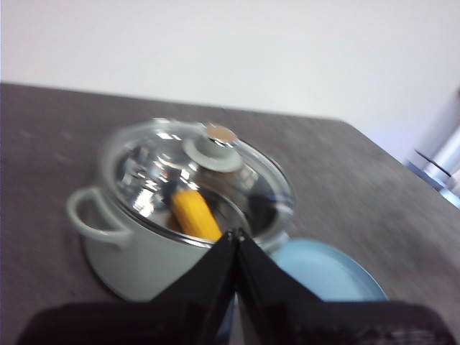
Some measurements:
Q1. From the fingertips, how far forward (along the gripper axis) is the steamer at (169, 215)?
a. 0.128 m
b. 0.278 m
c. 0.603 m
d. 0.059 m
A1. b. 0.278 m

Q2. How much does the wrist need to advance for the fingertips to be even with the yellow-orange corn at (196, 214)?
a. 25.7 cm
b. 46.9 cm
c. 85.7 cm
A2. a. 25.7 cm

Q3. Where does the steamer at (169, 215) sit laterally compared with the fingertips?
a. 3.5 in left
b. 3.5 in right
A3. a. 3.5 in left

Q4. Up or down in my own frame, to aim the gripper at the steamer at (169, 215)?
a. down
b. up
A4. a. down

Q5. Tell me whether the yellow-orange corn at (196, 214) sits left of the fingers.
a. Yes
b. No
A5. a. Yes

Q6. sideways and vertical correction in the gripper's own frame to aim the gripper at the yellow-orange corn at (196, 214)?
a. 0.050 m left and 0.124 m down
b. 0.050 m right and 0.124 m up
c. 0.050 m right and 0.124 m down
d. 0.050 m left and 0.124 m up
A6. a. 0.050 m left and 0.124 m down

